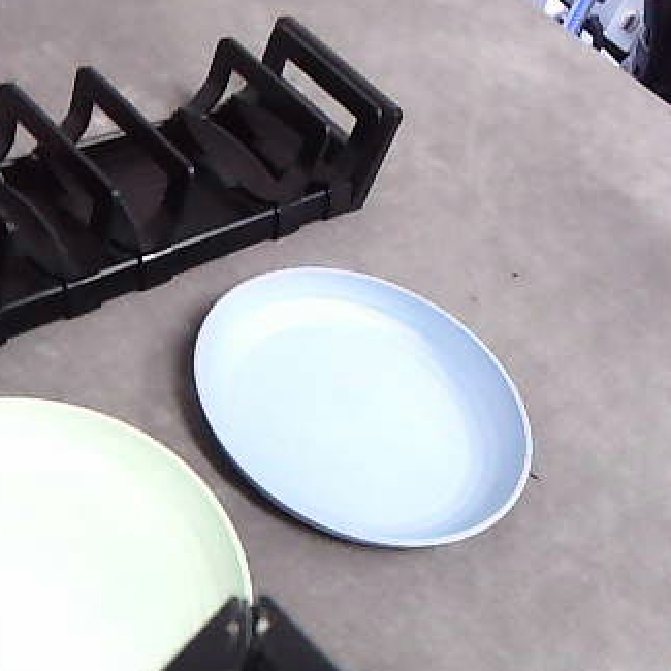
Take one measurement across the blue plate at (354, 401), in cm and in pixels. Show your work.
True size ≈ 20.1 cm
Opposite edges: (200, 328), (521, 489)
Apparent size = sqrt((521 - 200)^2 + (489 - 328)^2) = 359 px
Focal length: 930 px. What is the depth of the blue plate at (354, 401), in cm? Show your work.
Distance from the camera = focal length * true size / apparent size = 930 * 20.1 / 359 = 52.1 cm
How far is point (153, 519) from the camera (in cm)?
45.1
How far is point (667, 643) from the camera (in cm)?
50.4
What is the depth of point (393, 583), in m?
0.479
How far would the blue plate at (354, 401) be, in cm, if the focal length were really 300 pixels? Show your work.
Distance from the camera = focal length * true size / apparent size = 300 * 20.1 / 359 = 16.8 cm
